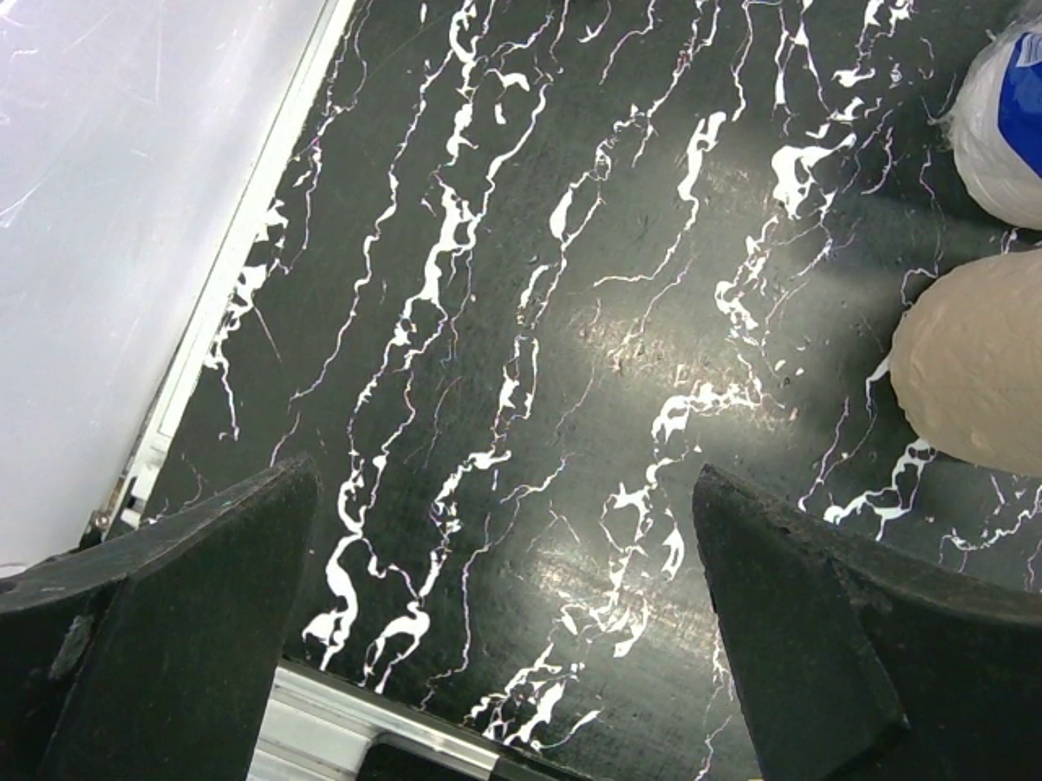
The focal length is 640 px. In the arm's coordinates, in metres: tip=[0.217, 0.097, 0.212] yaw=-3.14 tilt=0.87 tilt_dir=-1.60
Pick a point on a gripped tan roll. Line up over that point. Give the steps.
Gripped tan roll: pixel (967, 342)
Spot straight below the gripper: (493, 429)
Offset right in the picture ~ 0.220 m
Offset up in the picture ~ 0.044 m
Picture right, in the arm's axes = (cos(yaw), sin(yaw)) = (cos(-3.14), sin(-3.14)) = (-1.000, -0.002)
Picture up, in the arm's axes = (-sin(yaw), cos(yaw)) = (0.002, -1.000)
Move = offset right * picture right + offset up * picture up = 0.220 * (-1.000, -0.002) + 0.044 * (0.002, -1.000) = (-0.220, -0.044) m
Goal = tip + move = (0.217, 0.097) + (-0.220, -0.044) = (-0.003, 0.053) m
Distance to move = sqrt((-0.220)**2 + (-0.044)**2) = 0.224 m
Lined up before moving (within 0.02 m)? 0.224 >= 0.02, so no
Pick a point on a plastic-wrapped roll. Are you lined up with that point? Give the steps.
Plastic-wrapped roll: pixel (997, 114)
Spot straight below the gripper: (493, 429)
Offset right in the picture ~ 0.234 m
Offset up in the picture ~ 0.151 m
Picture right, in the arm's axes = (cos(yaw), sin(yaw)) = (cos(-3.14), sin(-3.14)) = (-1.000, -0.002)
Picture up, in the arm's axes = (-sin(yaw), cos(yaw)) = (0.002, -1.000)
Move = offset right * picture right + offset up * picture up = 0.234 * (-1.000, -0.002) + 0.151 * (0.002, -1.000) = (-0.234, -0.151) m
Goal = tip + move = (0.217, 0.097) + (-0.234, -0.151) = (-0.017, -0.054) m
Distance to move = sqrt((-0.234)**2 + (-0.151)**2) = 0.278 m
Lined up (within 0.02 m)? 0.278 >= 0.02, so no
